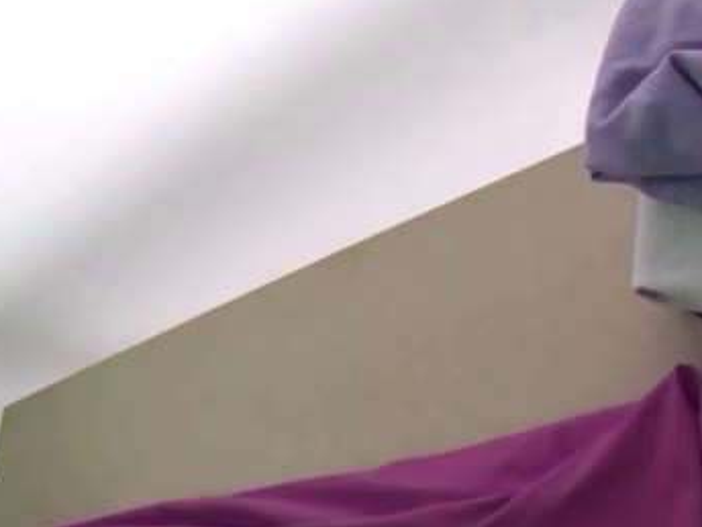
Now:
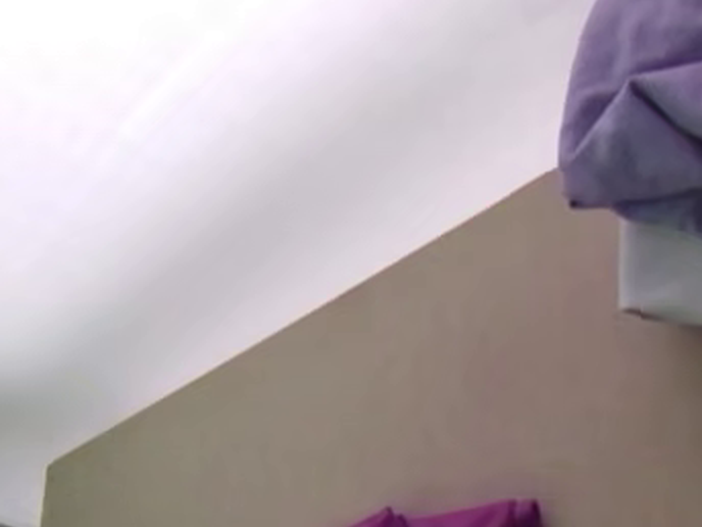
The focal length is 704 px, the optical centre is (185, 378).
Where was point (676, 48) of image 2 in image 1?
out of view
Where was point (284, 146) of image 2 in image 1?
[293, 93]
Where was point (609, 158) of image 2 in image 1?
[641, 129]
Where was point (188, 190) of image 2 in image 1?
[188, 129]
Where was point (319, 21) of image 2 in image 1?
out of view
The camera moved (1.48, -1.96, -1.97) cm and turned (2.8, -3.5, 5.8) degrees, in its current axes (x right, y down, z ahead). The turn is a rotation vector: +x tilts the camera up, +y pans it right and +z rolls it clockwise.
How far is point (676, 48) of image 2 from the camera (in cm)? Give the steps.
Same point in image 1: out of view, so can't triangulate
Estimated depth ≈ 21.3 cm
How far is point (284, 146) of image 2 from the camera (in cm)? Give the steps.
Same point in image 1: (293, 93)
Lens distortion: too large to triangulate
Estimated depth ≈ 53.3 cm
